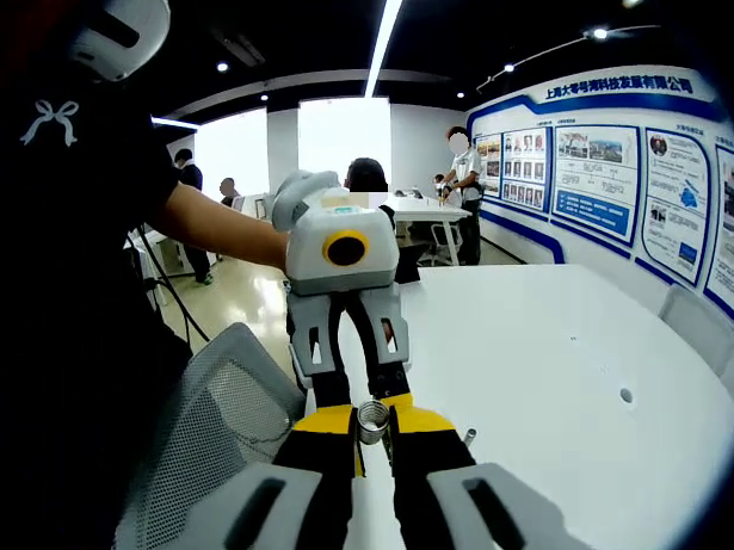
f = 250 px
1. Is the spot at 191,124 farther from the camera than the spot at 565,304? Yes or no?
yes
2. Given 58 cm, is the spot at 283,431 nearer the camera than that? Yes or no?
yes
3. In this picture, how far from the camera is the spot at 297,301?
The camera is 17.9 cm from the spot at 297,301.
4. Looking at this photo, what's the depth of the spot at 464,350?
Somewhere near 45.9 cm.
